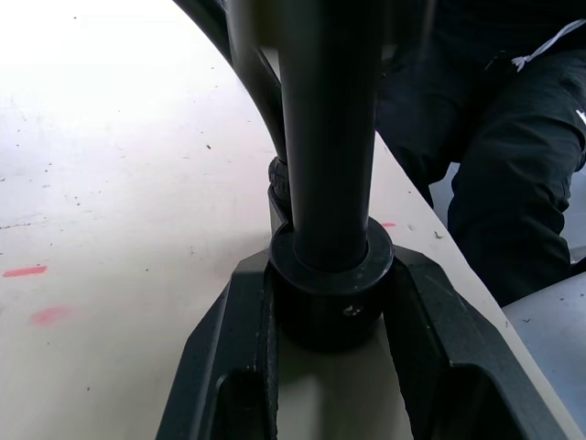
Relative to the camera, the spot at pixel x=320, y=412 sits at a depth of 8.1 cm.
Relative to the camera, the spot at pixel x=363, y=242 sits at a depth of 7.6 cm.
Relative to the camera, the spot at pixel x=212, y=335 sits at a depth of 6.4 cm.
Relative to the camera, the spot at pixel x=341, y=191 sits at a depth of 6.5 cm.
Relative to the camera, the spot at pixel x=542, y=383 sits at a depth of 8.4 cm.
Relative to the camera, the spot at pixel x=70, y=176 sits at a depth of 13.8 cm.
